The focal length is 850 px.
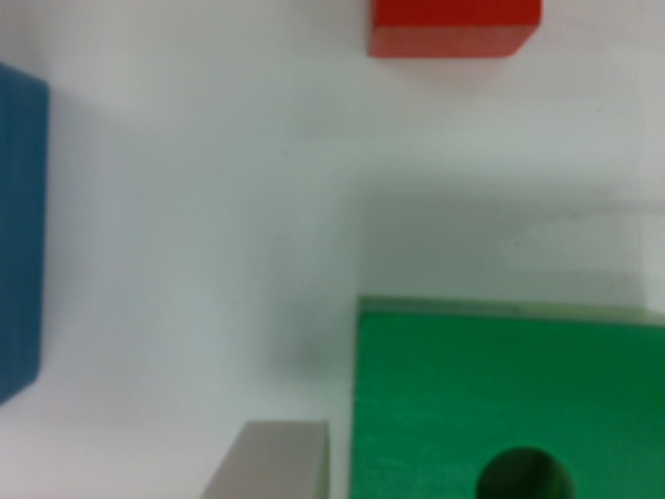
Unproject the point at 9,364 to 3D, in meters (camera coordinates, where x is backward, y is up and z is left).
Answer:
(-0.152, -0.020, 0.056)

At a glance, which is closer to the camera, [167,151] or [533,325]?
[533,325]

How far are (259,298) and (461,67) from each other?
60mm

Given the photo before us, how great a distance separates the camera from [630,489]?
0.138 meters

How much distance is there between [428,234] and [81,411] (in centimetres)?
7.6

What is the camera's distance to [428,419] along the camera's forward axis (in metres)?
0.138

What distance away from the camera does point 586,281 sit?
0.167m

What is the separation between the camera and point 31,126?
156 millimetres

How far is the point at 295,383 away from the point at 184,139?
0.173 feet

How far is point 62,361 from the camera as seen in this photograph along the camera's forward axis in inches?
6.71

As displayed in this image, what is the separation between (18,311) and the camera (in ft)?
0.507

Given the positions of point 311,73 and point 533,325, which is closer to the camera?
point 533,325

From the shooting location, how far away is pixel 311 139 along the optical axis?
0.547ft

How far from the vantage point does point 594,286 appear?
16.7cm

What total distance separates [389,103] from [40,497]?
103 millimetres

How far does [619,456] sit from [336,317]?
0.193ft

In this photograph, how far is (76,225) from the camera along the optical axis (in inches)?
6.64

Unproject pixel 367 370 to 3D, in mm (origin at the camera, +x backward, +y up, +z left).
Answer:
(-138, -20, -6)

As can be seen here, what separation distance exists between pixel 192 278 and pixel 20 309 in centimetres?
3.1

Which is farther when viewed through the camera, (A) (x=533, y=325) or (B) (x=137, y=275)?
(B) (x=137, y=275)

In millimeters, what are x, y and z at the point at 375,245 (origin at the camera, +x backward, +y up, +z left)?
(-168, 1, -8)
